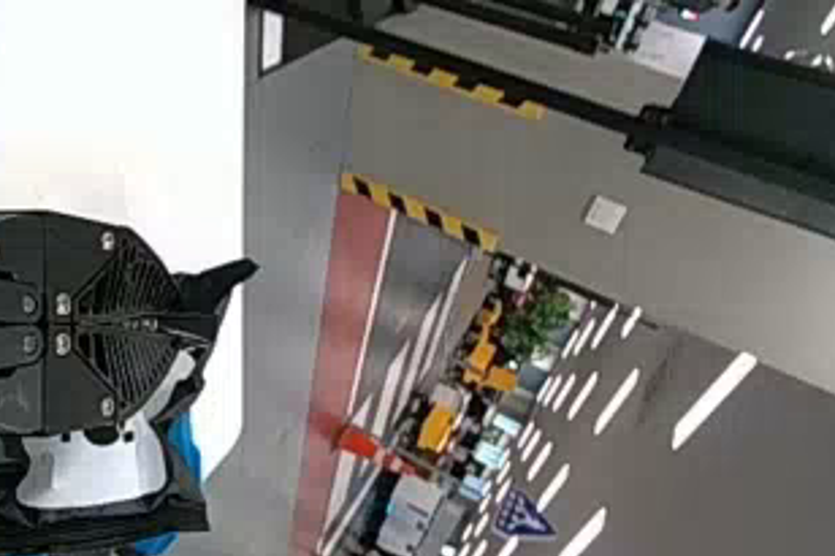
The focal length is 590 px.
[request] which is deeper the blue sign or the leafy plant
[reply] the leafy plant
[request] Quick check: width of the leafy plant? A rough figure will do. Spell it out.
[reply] eighty-three centimetres
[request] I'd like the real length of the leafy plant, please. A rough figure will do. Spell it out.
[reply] one hundred forty-one centimetres
